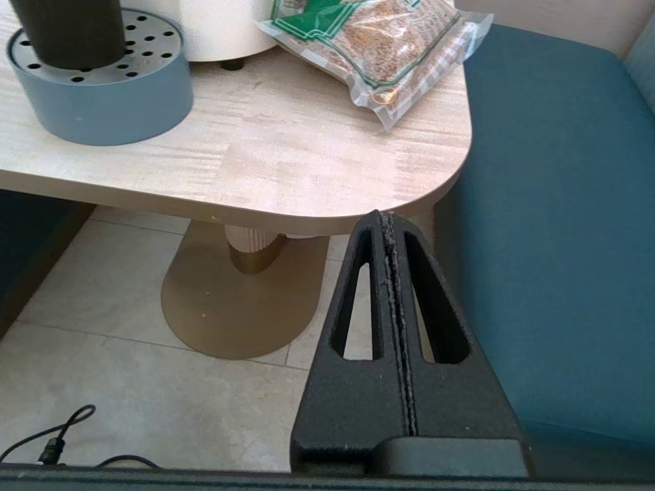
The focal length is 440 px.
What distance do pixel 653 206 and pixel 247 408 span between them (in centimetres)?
89.8

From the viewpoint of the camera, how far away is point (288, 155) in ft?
1.119

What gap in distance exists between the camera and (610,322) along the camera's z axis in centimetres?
63.4

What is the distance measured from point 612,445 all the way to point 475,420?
0.634m

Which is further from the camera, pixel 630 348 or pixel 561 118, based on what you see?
pixel 561 118

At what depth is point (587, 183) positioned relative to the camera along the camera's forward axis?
83.5 centimetres

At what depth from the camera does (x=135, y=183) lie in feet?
1.011

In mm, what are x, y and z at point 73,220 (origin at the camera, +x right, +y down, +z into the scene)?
(-645, -64, 1127)

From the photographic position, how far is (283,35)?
37.3 cm

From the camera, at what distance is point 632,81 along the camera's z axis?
3.908ft

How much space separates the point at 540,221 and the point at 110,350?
93.3 cm

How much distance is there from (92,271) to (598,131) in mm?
1248

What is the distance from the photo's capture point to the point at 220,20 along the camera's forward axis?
0.370 metres

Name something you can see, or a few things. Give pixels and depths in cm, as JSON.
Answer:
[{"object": "cup", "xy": [69, 31], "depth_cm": 28.8}]

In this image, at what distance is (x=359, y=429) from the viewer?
69mm

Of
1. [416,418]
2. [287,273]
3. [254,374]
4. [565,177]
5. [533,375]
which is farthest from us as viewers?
[287,273]

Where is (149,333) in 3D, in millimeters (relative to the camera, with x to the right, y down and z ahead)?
(-407, 202, 1014)

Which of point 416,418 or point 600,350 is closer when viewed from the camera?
point 416,418
